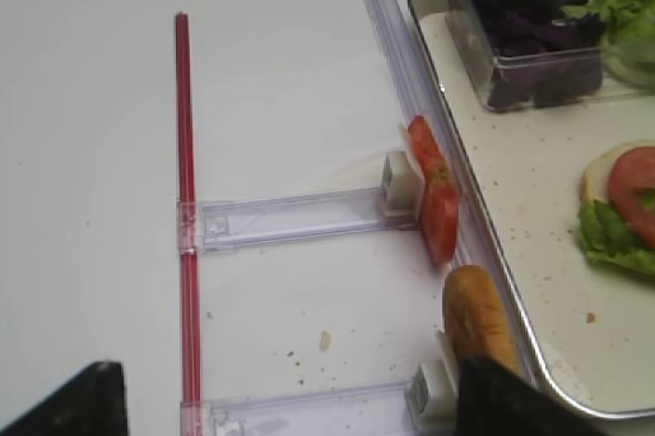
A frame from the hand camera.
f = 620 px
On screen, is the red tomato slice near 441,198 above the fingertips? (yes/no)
Yes.
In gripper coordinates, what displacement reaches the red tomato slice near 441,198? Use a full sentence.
The TCP reaches the red tomato slice near 441,198 after a tool-frame translation of 8.7 centimetres right, 2.6 centimetres down and 23.3 centimetres forward.
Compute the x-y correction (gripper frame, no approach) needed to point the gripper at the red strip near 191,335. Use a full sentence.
To center the red strip near 191,335 on the tool axis, the gripper moves 5.5 centimetres left and 10.5 centimetres down.
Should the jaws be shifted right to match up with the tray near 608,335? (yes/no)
yes
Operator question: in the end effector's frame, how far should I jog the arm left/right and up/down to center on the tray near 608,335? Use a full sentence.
In the gripper frame, pointing the fingers straight at the tray near 608,335 calls for a shift of 18.0 centimetres right and 9.9 centimetres down.
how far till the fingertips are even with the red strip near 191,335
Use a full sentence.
In the gripper's forward direction, the gap from the tips to the red strip near 191,335 measures 22.1 centimetres.
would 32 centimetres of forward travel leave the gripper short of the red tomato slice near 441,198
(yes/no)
no
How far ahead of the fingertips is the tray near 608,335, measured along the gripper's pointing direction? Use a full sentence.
To be level with the tray near 608,335, the gripper must still advance 20.7 centimetres.
